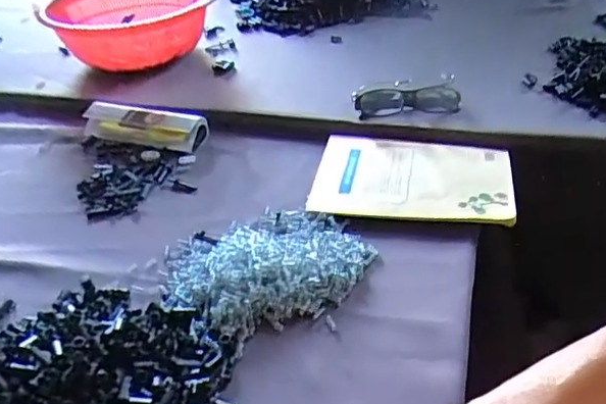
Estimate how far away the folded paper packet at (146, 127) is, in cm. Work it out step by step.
Opposite edges: (83, 115), (208, 136)
Actual size: about 15.6 cm
Apparent size = sqrt((208 - 83)^2 + (136 - 115)^2) = 127 px
Focal length: about 580 px
Distance from the camera = focal length * actual size / apparent size = 580 * 15.6 / 127 = 71.2 cm
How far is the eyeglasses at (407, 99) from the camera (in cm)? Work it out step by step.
Opposite edges: (353, 104), (461, 97)
Actual size: about 13.1 cm
Apparent size = sqrt((461 - 353)^2 + (104 - 97)^2) = 108 px
Distance from the camera = focal length * actual size / apparent size = 580 * 13.1 / 108 = 70.4 cm
